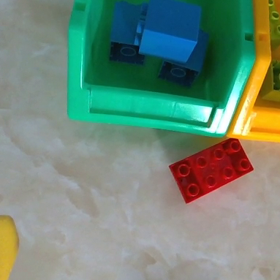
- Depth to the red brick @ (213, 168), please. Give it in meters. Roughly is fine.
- Around 0.23 m
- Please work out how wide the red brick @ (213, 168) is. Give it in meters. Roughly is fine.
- Around 0.03 m
